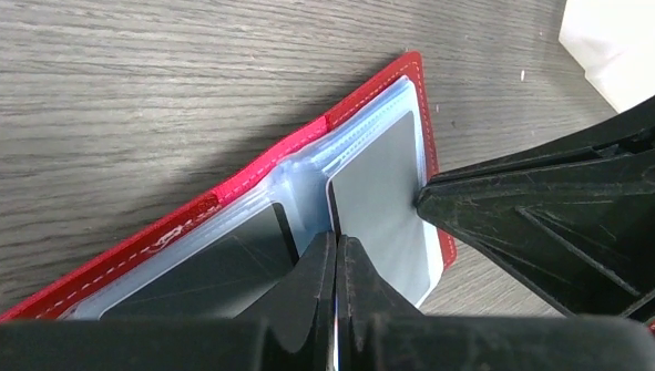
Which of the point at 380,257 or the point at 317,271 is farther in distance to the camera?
the point at 380,257

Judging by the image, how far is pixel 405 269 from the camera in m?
0.189

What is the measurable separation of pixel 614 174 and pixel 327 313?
11.0 centimetres

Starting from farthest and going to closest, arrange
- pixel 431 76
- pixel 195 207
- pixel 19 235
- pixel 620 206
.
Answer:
pixel 431 76 → pixel 620 206 → pixel 195 207 → pixel 19 235

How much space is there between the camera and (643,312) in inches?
6.14

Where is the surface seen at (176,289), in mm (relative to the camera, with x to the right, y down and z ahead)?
(-39, 27, 126)

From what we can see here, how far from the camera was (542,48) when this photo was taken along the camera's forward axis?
10.47 inches

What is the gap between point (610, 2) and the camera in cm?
25.3

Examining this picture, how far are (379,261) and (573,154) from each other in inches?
3.07

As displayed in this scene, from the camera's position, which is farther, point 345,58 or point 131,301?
point 345,58

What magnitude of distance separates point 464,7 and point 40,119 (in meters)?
0.172

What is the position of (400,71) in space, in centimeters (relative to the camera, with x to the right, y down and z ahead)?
(2.7, -4.3, 17.8)

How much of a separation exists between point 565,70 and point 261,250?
0.243m

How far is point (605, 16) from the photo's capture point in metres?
0.255

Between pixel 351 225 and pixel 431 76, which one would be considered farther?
pixel 431 76

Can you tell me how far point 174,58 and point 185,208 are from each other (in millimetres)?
39

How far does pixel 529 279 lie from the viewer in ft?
0.569

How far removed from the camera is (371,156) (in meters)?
0.163

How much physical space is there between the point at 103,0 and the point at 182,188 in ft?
0.161

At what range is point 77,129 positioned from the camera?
11.0cm

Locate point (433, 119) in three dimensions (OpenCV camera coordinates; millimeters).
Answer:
(46, -29, 205)

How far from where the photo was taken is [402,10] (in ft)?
0.592

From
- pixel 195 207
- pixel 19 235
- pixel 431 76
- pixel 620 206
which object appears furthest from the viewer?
pixel 431 76
